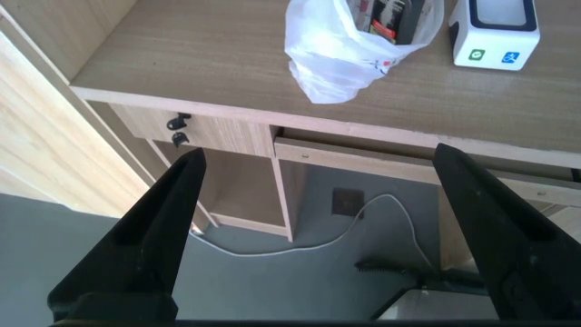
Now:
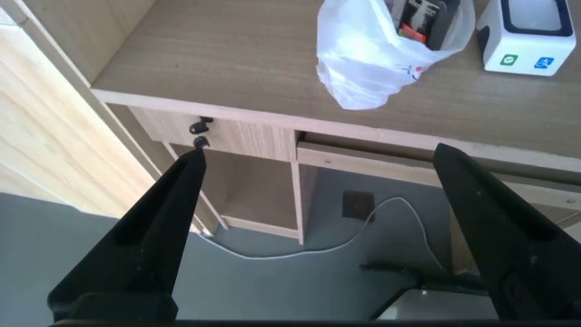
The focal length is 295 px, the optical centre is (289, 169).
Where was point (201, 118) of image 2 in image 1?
[179, 114]
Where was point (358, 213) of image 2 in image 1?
[347, 210]
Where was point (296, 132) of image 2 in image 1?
[271, 127]
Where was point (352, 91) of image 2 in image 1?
[320, 85]
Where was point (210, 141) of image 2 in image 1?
[189, 137]
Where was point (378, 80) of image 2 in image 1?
[347, 75]
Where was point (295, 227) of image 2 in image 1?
[283, 224]
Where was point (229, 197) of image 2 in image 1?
[219, 195]
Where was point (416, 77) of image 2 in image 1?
[384, 72]
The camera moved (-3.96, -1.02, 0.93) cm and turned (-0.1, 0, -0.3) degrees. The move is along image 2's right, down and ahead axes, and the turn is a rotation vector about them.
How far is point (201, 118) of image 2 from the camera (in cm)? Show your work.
Same point in image 1: (179, 114)
Lens distortion: small
Corrected for the turn = (179, 114) rotated by (0.1, 0, 0.3) degrees = (179, 113)
Disparity in x = 179 - 201 = -22 px
Pixels from centre = 179 - 289 = -110 px
Depth = (focal length * move right - pixels from centre * move ahead) / disparity = (295 * (-3.96) - (-110) * 0.93) / (-22) = (-1168.2 - (-102.3)) / (-22) = -1065.9 / (-22) = 48.5 cm
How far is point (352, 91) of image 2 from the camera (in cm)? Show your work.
Same point in image 1: (320, 85)
Lens distortion: small
Corrected for the turn = (320, 85) rotated by (0.1, 0, 0.3) degrees = (320, 85)
Disparity in x = 320 - 352 = -32 px
Pixels from centre = 320 - 289 = 31 px
Depth = (focal length * move right - pixels from centre * move ahead) / disparity = (295 * (-3.96) - 31 * 0.93) / (-32) = (-1168.2 - 28.83) / (-32) = -1197.03 / (-32) = 37.4 cm
